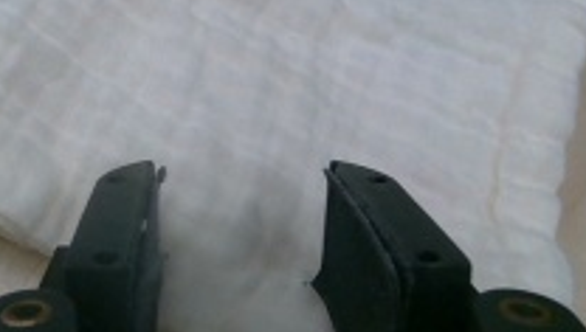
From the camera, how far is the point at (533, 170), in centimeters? Approximately 15.6 centimeters.
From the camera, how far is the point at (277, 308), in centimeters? Close to 11.0 centimeters.
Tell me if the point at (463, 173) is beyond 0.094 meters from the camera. Yep.
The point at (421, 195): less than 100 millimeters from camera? Nope.
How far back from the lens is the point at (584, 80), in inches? It's about 7.1 inches away.
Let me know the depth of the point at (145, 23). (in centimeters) It's 13.6 centimeters away.
